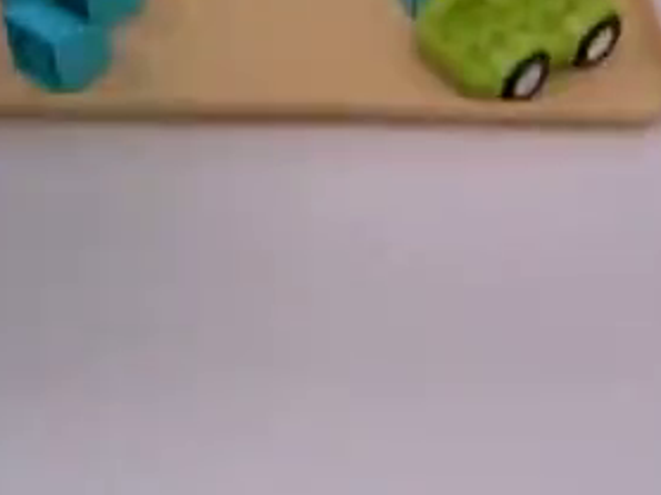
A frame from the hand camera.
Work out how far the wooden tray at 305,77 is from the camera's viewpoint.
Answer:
Looks like 0.419 m.
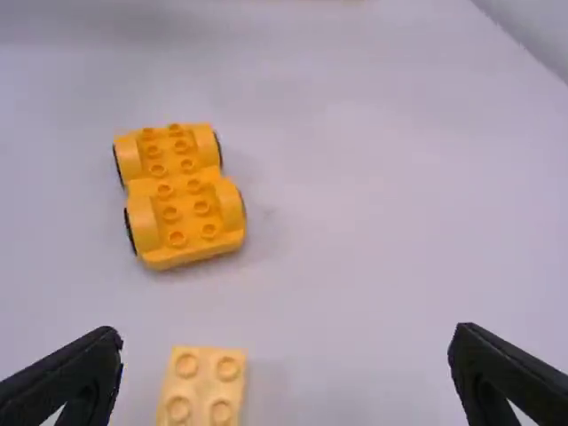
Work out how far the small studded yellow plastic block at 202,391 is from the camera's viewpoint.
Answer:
Looks like 0.135 m.
